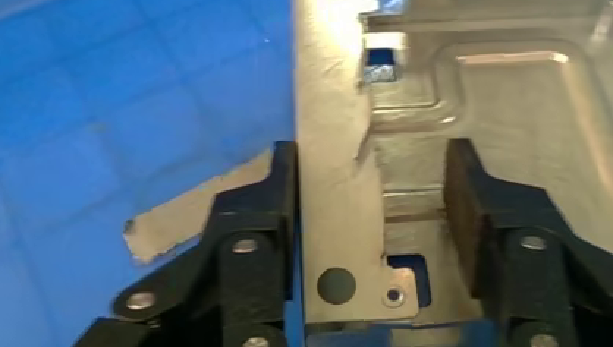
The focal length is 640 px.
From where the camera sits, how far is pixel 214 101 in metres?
0.271

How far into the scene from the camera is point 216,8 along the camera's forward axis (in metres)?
0.310

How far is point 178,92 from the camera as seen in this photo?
27.7cm

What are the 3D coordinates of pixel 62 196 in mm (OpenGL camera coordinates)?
(-93, -9, -248)

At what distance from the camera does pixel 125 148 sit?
0.853 ft

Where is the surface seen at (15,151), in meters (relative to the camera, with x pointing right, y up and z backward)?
(-0.119, 0.009, -0.264)

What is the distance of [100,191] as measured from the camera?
0.248 metres

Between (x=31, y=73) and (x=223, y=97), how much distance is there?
0.093 meters

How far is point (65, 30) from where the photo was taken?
0.309 metres

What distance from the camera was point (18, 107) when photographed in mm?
280

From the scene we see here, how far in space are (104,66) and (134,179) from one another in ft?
0.227

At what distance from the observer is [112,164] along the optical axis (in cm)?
25.6

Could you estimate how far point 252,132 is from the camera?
0.850ft

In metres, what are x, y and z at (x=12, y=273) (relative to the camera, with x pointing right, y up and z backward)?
(-0.104, -0.035, -0.231)
